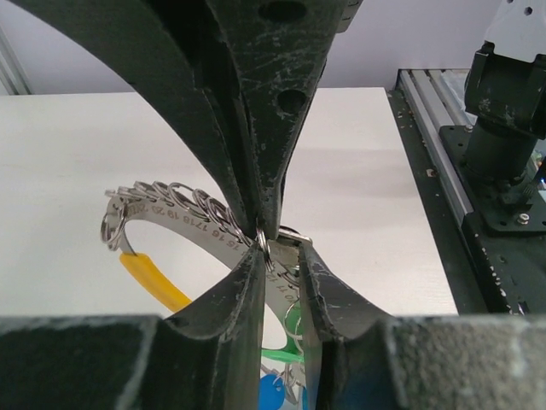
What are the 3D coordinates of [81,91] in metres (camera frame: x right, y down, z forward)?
(-0.378, -0.224, 0.741)

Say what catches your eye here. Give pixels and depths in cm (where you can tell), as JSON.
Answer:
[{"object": "yellow-orange sleeve", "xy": [152, 280]}, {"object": "black rail", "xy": [434, 154], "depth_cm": 46.6}, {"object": "keyring", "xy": [179, 214]}]

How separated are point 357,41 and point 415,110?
0.564ft

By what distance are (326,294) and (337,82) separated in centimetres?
65.1

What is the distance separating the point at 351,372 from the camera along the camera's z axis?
5.0cm

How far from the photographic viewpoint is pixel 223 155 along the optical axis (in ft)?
0.36

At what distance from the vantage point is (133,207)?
151 millimetres

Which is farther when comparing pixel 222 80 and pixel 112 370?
pixel 222 80

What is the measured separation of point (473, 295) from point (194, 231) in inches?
10.72

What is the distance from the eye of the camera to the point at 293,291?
16.0 cm

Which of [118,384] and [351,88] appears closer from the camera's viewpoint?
[118,384]

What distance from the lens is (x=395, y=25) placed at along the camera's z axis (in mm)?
611

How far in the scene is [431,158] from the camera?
473 millimetres

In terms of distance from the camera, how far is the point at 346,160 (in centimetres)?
46.6

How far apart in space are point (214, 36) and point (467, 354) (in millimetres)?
73

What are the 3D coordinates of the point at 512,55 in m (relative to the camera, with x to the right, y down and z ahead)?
(0.205, -0.128, 0.306)

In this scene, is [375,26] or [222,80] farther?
[375,26]

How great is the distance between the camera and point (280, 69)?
0.260 feet
